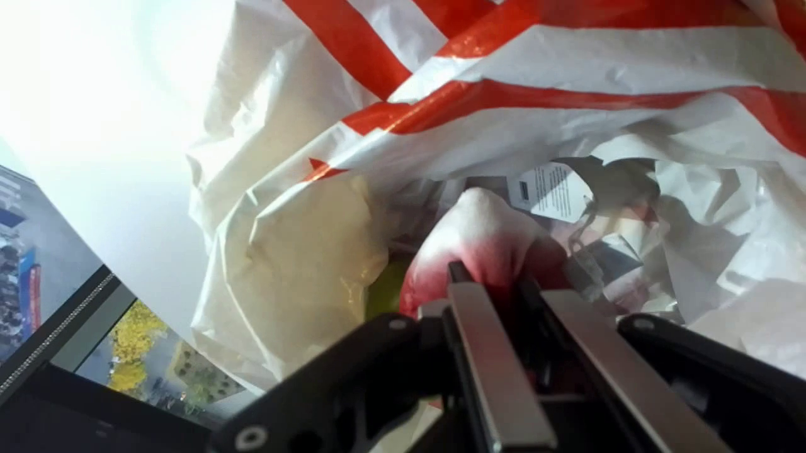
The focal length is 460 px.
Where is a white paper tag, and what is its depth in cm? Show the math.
Location: (550, 190)
Edge pixels: (507, 179), (592, 199)
Span in the image = √((592 - 507)² + (199 - 179)²) = 87 px
Physical span ≈ 4.6 cm
Depth = focal length × physical span / span in the image = 460 × 4.6 / 87 = 24.3 cm
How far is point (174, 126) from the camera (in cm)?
26.5
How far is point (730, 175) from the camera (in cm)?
18.5
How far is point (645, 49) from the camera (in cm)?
12.8
